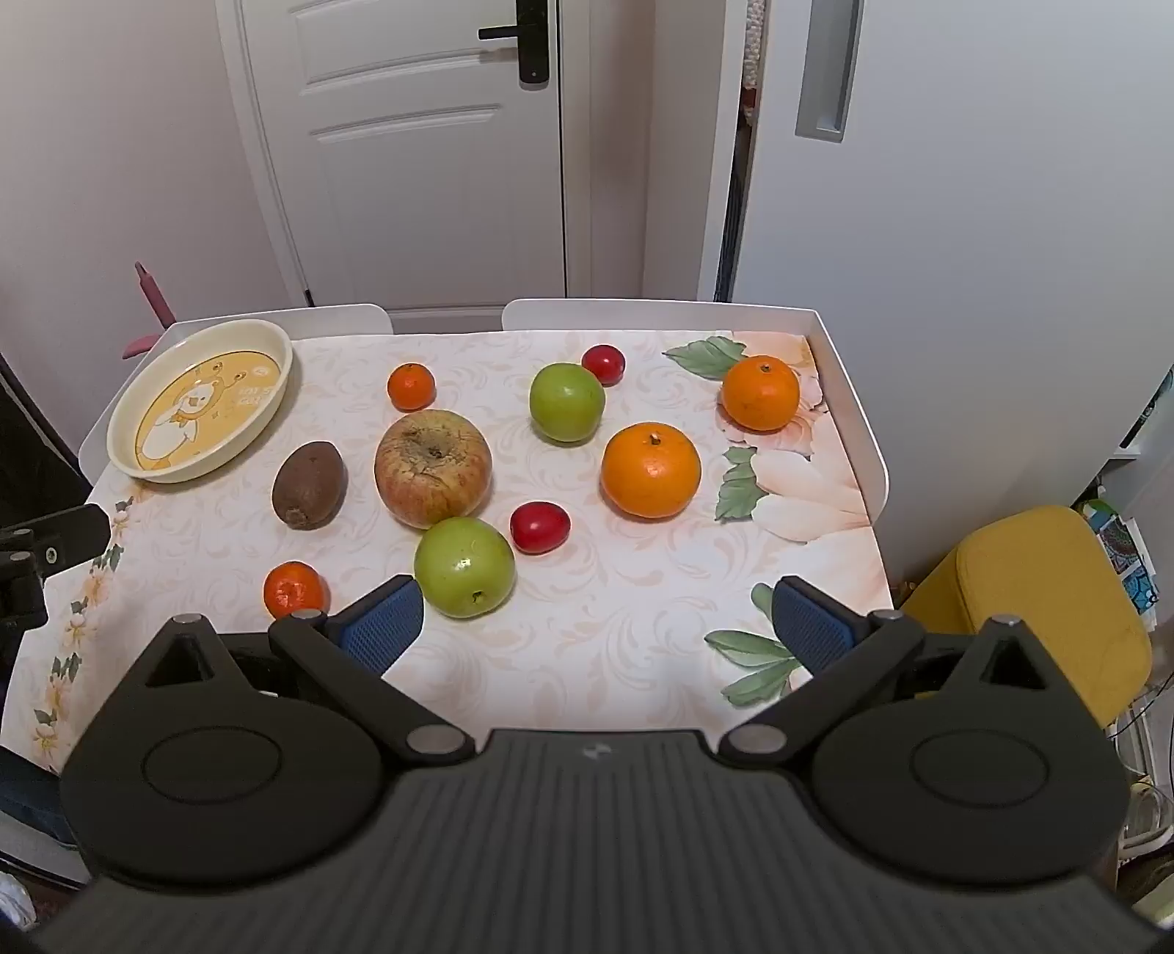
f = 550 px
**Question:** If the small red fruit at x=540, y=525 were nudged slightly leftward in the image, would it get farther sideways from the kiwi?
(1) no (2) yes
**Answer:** 1

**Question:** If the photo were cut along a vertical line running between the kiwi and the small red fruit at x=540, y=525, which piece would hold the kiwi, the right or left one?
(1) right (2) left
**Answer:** 2

